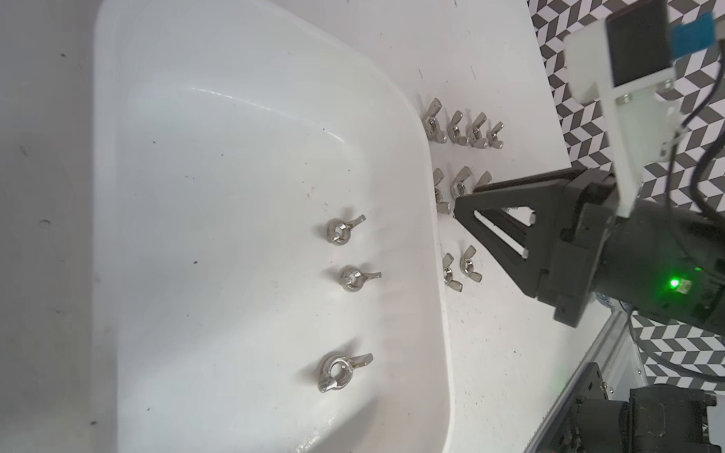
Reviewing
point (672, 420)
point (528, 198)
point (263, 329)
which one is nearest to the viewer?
point (528, 198)

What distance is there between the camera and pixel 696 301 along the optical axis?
0.145 meters

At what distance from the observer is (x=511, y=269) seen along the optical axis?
0.204 meters

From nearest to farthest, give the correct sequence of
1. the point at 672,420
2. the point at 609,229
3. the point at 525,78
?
the point at 609,229
the point at 672,420
the point at 525,78

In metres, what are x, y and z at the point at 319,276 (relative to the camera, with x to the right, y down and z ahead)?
(-0.026, 0.032, 0.235)

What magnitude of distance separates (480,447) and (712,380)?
0.311 meters

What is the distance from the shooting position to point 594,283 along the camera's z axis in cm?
17.7

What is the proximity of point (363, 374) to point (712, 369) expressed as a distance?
2.071 ft

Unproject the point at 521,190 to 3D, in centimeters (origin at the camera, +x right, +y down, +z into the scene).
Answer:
(9.3, -2.0, 19.1)

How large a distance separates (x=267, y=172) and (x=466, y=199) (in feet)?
0.421

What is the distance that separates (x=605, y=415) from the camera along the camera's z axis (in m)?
0.336

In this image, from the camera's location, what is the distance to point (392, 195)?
0.256 metres

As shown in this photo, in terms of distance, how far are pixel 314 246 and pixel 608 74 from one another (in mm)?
188

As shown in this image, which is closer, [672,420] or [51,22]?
[51,22]

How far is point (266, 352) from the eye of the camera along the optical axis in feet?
0.680

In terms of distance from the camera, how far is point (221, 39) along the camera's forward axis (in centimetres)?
19.4

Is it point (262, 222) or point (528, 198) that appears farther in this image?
point (262, 222)

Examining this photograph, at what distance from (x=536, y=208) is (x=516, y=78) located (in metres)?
0.354

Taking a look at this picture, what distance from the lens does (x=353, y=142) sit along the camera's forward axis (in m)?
0.267

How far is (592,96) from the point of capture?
16.2 cm

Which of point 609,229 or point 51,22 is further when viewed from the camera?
point 51,22

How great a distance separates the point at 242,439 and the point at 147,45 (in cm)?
18.7

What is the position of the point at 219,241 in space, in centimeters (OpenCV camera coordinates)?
(-7.6, 0.9, 20.7)
